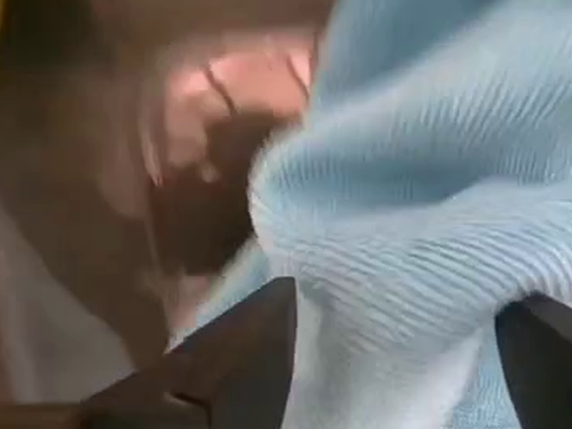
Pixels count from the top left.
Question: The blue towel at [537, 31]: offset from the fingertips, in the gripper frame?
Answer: right 2.8 cm, then up 5.2 cm, then forward 1.9 cm

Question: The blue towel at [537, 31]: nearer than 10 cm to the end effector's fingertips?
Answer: yes

